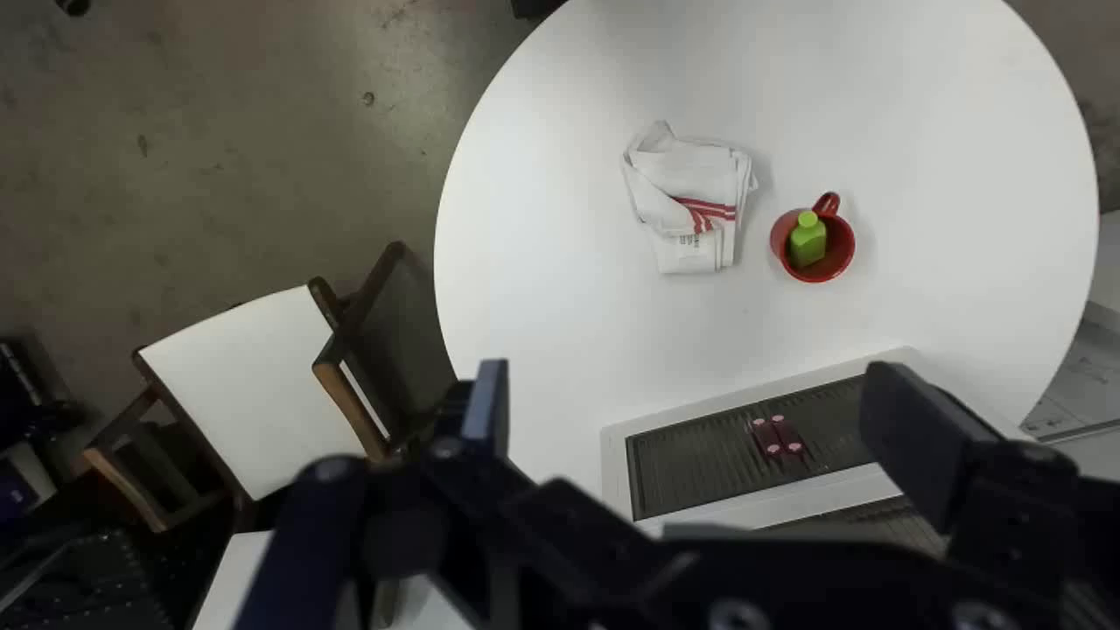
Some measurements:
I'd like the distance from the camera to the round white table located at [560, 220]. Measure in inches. The camera is 37.4 in from the round white table located at [560, 220].
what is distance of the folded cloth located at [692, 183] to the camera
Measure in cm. Its depth is about 86.5 cm.
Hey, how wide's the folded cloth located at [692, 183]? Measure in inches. Best guess: 6.7 in.
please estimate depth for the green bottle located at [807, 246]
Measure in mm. 877 mm or so.
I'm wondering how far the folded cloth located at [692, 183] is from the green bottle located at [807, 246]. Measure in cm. About 18.0 cm, straight-line.
